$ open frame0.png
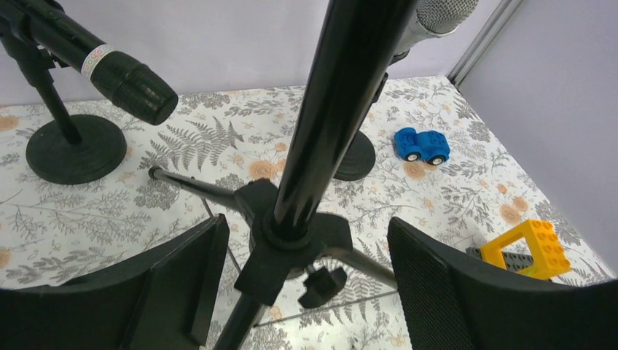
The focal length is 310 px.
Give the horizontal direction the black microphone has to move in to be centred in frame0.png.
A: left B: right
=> B
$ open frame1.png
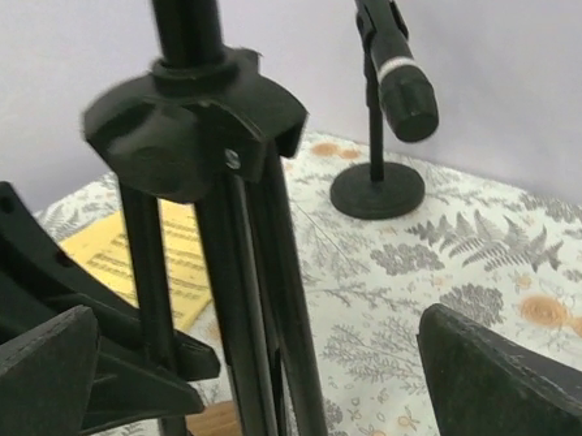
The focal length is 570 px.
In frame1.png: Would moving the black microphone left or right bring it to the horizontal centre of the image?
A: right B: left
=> B
